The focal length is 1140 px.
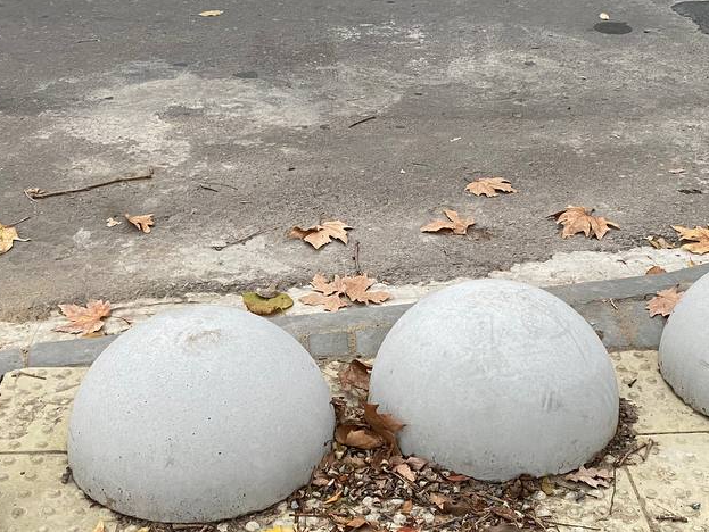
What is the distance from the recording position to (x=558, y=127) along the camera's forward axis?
5810 mm

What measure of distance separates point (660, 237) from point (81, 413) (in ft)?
8.76

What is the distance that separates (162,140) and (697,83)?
2.96 metres

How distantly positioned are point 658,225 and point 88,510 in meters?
2.80

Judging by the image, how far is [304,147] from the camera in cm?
559

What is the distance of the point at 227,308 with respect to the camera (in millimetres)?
3516

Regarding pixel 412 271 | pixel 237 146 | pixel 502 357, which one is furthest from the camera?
pixel 237 146

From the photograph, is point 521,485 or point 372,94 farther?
point 372,94

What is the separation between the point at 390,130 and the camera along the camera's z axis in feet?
18.9

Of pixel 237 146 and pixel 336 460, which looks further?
pixel 237 146

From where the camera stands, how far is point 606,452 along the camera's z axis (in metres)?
3.57

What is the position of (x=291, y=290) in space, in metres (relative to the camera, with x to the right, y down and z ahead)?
(-0.25, 0.10, 4.51)

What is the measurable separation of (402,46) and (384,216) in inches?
77.8

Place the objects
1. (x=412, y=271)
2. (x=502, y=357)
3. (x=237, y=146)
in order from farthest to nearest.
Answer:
(x=237, y=146), (x=412, y=271), (x=502, y=357)

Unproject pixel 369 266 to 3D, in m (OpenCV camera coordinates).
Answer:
(0.06, 0.00, 4.68)

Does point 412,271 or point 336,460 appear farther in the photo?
point 412,271

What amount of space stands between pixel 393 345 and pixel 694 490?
1.02 metres

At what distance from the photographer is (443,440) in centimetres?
341

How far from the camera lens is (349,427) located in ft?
11.8

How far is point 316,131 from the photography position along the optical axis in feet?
18.8

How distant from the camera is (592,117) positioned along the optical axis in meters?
5.93

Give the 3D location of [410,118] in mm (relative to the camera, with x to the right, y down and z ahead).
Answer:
(289, -763, 5883)

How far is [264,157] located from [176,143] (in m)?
0.45
